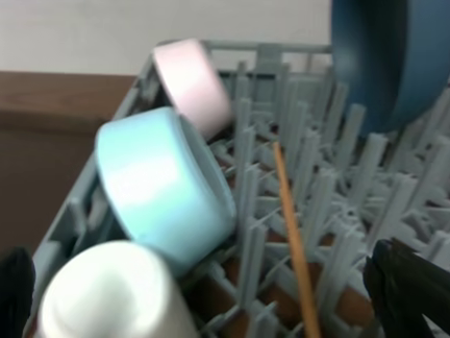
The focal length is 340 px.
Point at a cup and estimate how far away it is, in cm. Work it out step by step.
Location: (109, 296)
Opposite edges: (47, 288), (177, 288)
Span in the image = 177 - 47 = 130 px
True span ≈ 5.9 cm
Depth = focal length · true span / span in the image = 340 · 5.9 / 130 = 15.4 cm
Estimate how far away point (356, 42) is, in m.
0.370
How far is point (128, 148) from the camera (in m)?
0.198
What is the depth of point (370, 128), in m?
0.317
